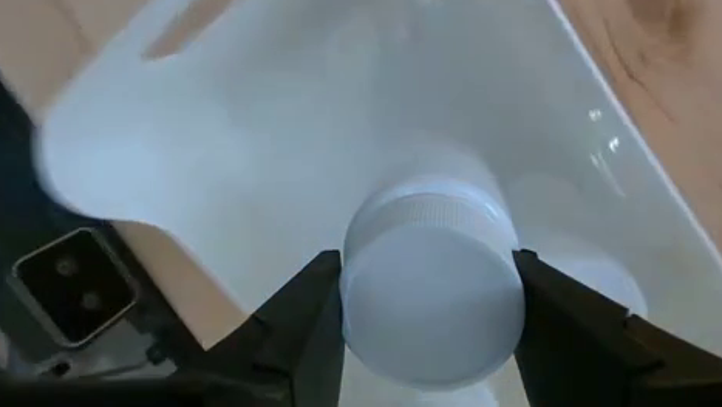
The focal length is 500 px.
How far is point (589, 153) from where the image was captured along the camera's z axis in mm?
185

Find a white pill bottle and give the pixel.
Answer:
(433, 287)

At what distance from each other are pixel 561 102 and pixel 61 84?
213 millimetres

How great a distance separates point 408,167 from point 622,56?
88 mm

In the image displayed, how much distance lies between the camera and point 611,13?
6.59 inches

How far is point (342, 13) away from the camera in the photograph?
186 mm

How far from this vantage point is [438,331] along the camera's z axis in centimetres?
9.4

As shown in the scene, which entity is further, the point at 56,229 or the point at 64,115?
the point at 56,229

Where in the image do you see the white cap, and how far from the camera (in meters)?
[433, 223], 0.089 meters

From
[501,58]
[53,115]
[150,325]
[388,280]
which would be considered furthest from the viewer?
[150,325]

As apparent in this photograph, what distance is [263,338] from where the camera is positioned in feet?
0.227

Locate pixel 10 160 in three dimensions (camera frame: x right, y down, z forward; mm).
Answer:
(-159, -20, 232)

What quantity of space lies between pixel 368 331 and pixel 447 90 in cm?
11.8

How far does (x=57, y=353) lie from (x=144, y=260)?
0.181 ft

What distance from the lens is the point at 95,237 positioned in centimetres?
23.6

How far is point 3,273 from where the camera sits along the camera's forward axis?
0.201m

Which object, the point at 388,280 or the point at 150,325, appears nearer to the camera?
the point at 388,280

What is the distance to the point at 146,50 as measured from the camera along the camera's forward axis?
13.5 cm

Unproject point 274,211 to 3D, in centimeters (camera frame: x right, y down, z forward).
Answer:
(-3.7, 0.3, 22.0)
